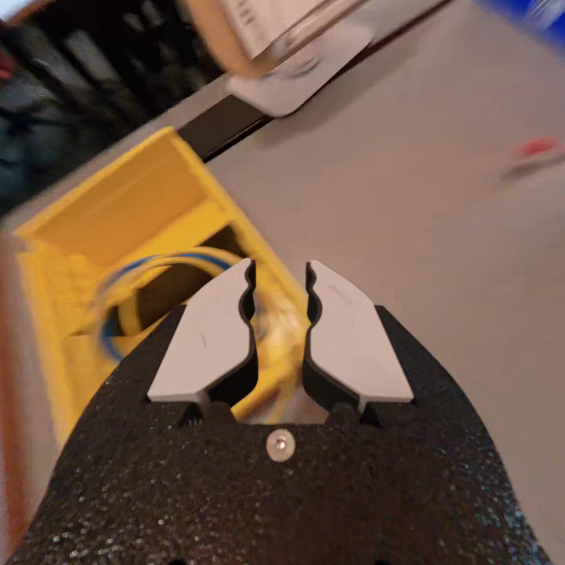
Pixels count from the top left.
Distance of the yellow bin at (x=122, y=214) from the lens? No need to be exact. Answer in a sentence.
The yellow bin at (x=122, y=214) appears at a camera distance of 12 inches.

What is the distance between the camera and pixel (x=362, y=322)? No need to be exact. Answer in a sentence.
The estimated depth of pixel (x=362, y=322) from the camera is 3 inches.

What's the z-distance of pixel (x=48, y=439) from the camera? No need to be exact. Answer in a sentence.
Along the camera's viewing axis, pixel (x=48, y=439) is 12 inches out.

